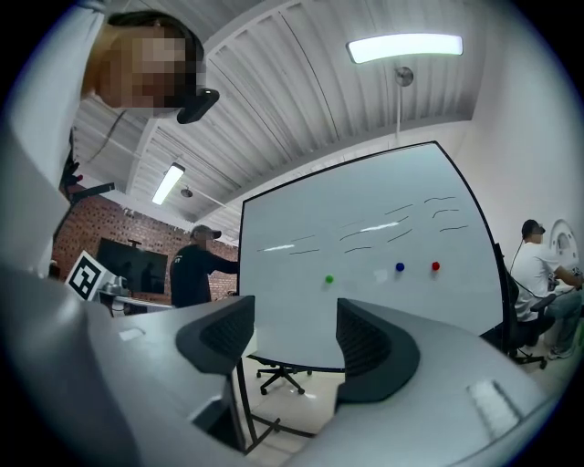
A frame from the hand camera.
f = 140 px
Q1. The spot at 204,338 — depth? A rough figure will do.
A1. Around 5 cm.

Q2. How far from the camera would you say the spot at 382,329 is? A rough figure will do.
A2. Around 5 cm.

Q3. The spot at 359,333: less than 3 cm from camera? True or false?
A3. False.

